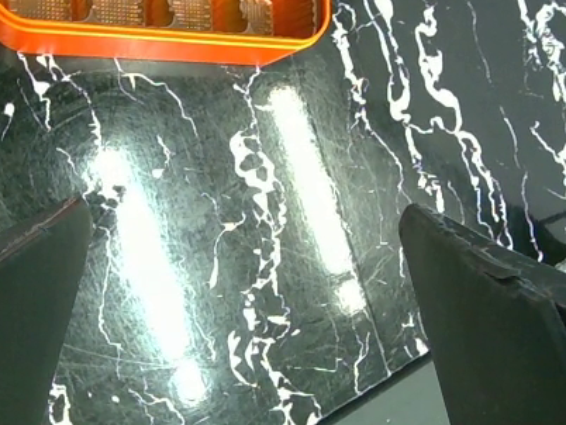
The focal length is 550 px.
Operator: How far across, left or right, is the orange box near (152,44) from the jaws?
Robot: It comes to 5.2 cm to the left.
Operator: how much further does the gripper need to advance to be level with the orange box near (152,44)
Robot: That'd be 14.7 cm.
